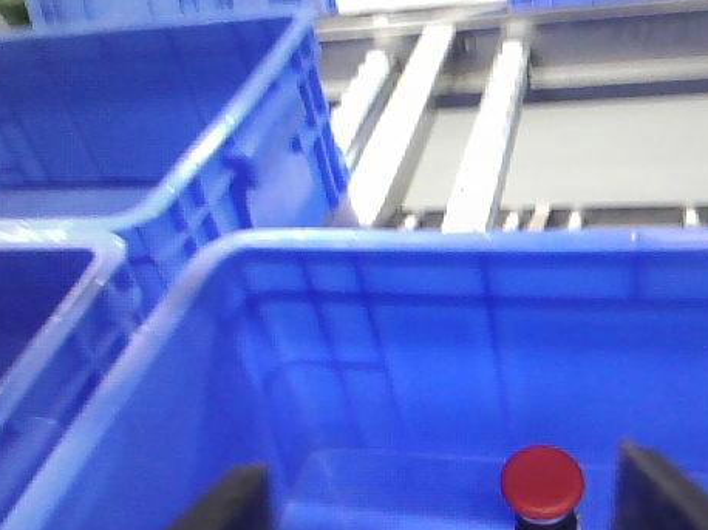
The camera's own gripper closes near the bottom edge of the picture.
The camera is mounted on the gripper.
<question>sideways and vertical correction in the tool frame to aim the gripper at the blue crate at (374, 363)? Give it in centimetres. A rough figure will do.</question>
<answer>left: 3 cm, then down: 11 cm</answer>
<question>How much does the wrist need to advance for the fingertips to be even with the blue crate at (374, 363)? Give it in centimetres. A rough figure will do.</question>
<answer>~29 cm</answer>
